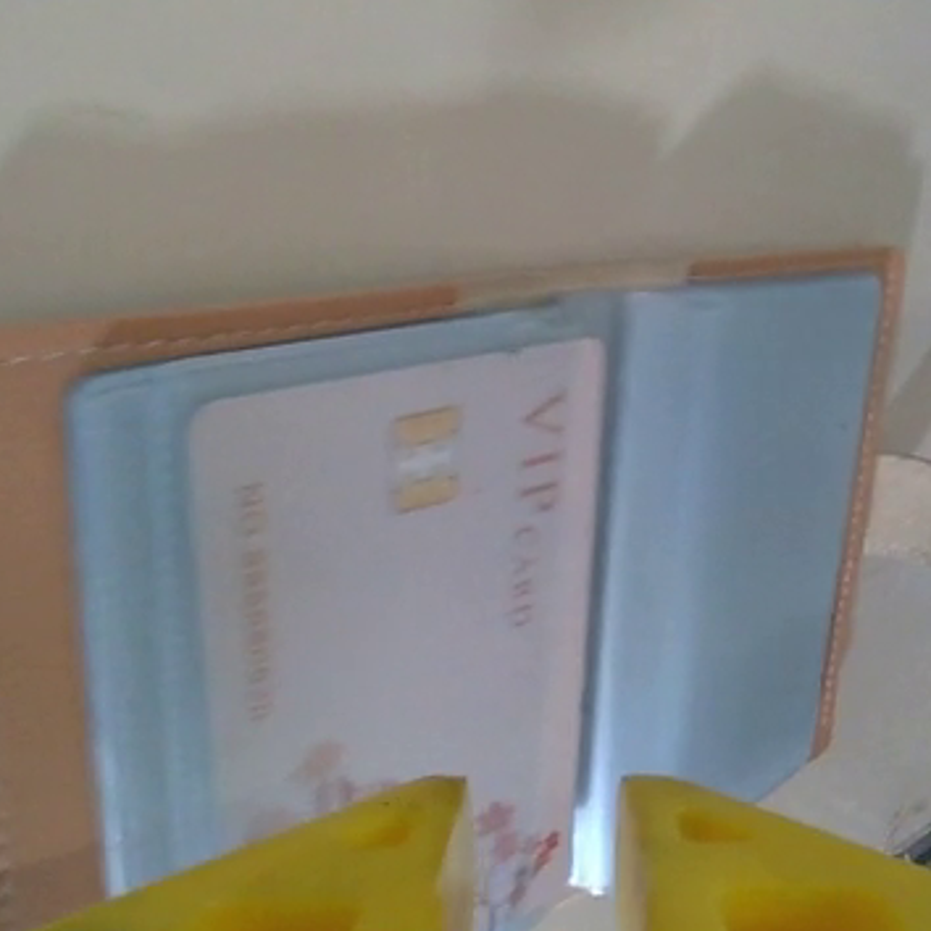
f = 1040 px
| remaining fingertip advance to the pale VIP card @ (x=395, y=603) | 2.7 centimetres |
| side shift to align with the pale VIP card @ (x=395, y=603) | Left 1.6 centimetres |
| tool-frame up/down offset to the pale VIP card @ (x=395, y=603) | Up 0.6 centimetres |
